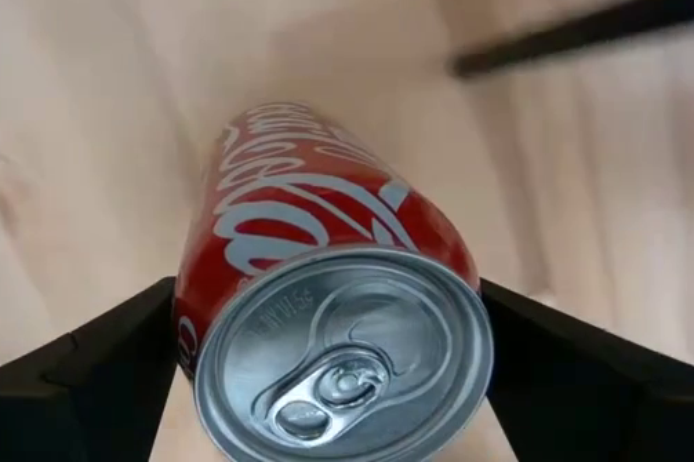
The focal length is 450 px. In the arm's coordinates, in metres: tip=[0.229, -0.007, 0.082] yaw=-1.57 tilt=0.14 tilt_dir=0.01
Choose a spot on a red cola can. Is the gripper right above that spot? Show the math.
Red cola can: at (329, 283)
Where the gripper would land: (330, 293)
Offset right in the picture ≈ -0.004 m
Offset up in the picture ≈ 0.016 m
Picture right, in the arm's axes = (cos(yaw), sin(yaw)) = (cos(-1.57), sin(-1.57)) = (0.001, -1.000)
Picture up, in the arm's axes = (-sin(yaw), cos(yaw)) = (1.000, 0.001)
Move = offset right * picture right + offset up * picture up = -0.004 * (0.001, -1.000) + 0.016 * (1.000, 0.001) = (0.016, 0.004) m
Target = tip + move = (0.229, -0.007) + (0.016, 0.004) = (0.245, -0.003) m
Length of the move = sqrt(0.016^2 + 0.004^2) = 0.016 m
Lined up (within 0.02 m)? 0.016 < 0.02, so yes
